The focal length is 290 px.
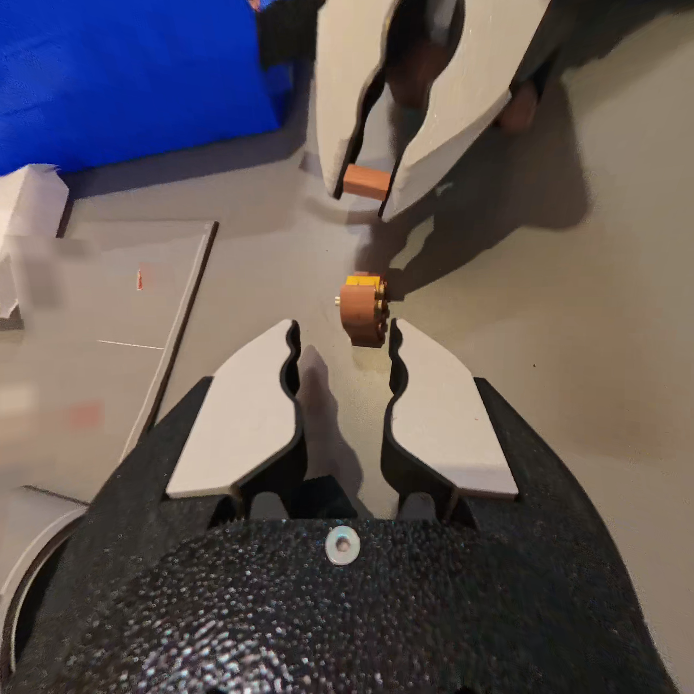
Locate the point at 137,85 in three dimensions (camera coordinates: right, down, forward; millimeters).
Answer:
(-134, -167, 186)

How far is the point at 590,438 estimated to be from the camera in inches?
4.84

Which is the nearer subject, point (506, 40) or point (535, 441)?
point (535, 441)

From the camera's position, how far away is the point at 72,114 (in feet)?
0.670

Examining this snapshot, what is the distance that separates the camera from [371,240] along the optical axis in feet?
0.573

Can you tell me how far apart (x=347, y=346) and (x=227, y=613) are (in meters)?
0.124

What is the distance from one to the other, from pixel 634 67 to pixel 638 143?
58 millimetres

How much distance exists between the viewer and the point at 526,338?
140mm

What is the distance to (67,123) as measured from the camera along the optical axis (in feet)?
0.691

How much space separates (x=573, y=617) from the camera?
4.2 centimetres

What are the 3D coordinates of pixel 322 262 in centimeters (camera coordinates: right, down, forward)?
(-1.5, -5.1, 17.7)

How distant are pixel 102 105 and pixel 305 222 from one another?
16.4cm

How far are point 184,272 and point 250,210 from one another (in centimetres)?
6.1

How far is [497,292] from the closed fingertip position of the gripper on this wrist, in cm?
8.0

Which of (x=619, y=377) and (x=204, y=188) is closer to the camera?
(x=619, y=377)

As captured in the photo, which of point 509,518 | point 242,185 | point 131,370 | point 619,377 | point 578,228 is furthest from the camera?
point 242,185

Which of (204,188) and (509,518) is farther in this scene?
(204,188)

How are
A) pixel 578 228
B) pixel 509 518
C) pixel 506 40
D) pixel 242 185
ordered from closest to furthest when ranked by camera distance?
pixel 509 518 < pixel 506 40 < pixel 578 228 < pixel 242 185

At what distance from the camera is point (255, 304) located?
178 mm

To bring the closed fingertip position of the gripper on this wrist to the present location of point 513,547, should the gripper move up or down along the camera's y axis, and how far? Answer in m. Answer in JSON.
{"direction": "down", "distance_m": 0.046}

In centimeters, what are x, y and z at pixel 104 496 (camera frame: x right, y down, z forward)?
(-5.0, 3.1, 6.0)

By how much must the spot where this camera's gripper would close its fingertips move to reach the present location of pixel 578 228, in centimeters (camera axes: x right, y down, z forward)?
(12.1, -5.1, 0.8)

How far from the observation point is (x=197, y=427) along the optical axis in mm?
74

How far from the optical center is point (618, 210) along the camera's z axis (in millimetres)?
149

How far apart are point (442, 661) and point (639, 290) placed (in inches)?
6.77

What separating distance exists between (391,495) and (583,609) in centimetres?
9.3

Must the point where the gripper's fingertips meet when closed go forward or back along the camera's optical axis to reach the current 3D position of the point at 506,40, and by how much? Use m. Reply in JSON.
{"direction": "back", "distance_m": 0.050}
